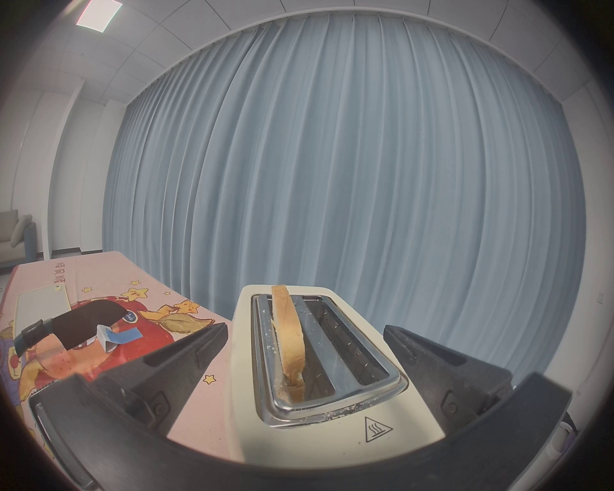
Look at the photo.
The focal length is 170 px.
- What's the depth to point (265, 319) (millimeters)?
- 142 mm
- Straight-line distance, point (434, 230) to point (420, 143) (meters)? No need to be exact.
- 0.41 m
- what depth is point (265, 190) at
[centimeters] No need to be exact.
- 82 cm
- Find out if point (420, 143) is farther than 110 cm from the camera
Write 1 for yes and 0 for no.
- 0
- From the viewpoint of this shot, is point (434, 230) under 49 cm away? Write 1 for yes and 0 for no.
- 0
